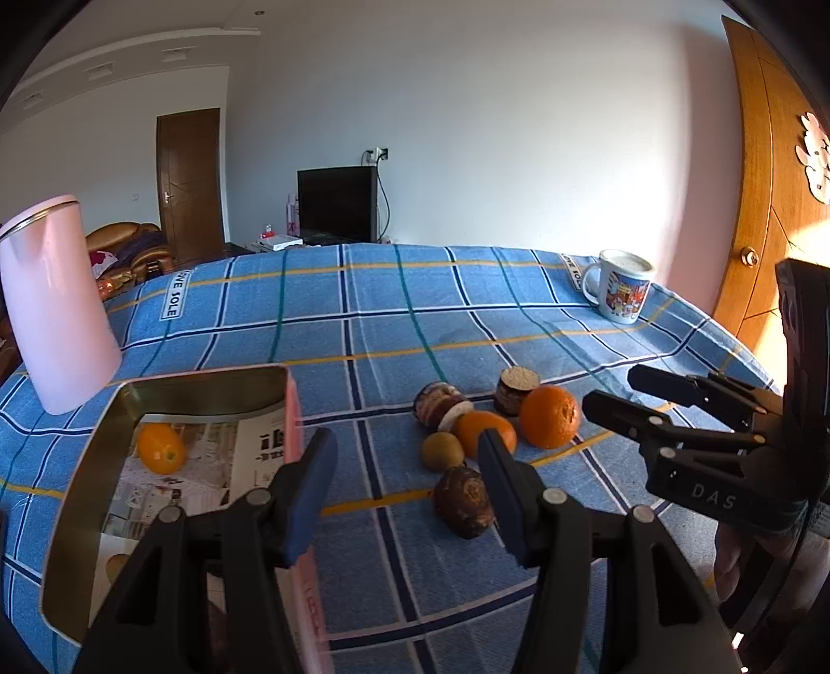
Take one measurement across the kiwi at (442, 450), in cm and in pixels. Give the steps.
Real span ≈ 2.5 cm
Edges: (422, 458), (460, 444)
Span in pixels = √((460 - 422)² + (458 - 444)²) = 40 px
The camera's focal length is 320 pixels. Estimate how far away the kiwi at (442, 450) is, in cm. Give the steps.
Distance from the camera = focal length · real span / span in pixels = 320 · 2.5 / 40 = 20.0 cm
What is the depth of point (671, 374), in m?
0.15
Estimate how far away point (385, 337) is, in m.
0.34
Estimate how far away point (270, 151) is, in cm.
227.8
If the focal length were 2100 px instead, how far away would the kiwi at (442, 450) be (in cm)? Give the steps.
Distance from the camera = focal length · real span / span in pixels = 2100 · 2.5 / 40 = 131.2 cm
